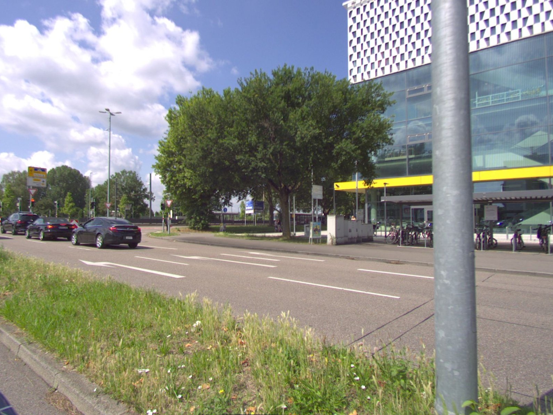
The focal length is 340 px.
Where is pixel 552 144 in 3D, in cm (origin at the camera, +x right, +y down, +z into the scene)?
(2070, -462, 2763)

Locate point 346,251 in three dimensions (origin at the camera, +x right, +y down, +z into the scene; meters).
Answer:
(3.19, 2.00, 16.24)

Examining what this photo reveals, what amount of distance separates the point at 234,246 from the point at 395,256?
851cm

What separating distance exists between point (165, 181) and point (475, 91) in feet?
132

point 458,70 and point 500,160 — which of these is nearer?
point 458,70

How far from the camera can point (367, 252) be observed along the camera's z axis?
16537 mm

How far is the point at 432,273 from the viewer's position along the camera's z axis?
35.7 feet

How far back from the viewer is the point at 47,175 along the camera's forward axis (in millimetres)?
33526

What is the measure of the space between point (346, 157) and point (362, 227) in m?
5.46

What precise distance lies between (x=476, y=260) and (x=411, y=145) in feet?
70.4

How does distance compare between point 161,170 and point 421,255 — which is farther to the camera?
point 161,170

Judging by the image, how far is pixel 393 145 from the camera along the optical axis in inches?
848

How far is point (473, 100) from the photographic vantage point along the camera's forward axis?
1.76 metres

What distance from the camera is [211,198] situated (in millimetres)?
43128

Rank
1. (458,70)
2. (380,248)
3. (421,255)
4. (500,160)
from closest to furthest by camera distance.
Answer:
1. (458,70)
2. (421,255)
3. (380,248)
4. (500,160)

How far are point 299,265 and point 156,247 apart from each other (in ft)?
31.7

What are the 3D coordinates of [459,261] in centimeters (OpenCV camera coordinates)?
(684, 196, 1348)

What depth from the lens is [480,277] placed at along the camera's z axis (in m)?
10.00

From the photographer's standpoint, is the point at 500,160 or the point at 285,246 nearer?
the point at 285,246

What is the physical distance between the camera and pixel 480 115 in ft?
5.92

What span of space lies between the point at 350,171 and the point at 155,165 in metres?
27.9

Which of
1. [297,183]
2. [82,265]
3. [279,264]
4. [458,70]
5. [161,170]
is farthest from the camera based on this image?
[161,170]

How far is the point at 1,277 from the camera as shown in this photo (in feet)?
21.9
